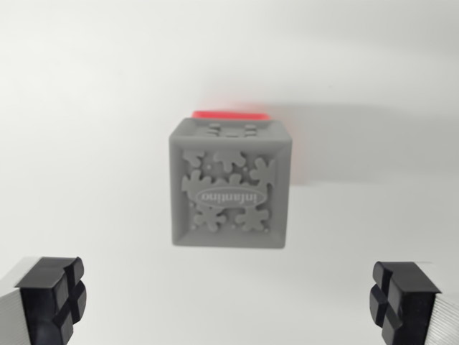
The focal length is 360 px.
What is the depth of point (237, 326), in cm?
31.5
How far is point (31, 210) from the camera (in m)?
0.28
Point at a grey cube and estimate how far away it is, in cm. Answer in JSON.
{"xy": [230, 164], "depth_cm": 16.5}
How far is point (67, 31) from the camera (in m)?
0.25
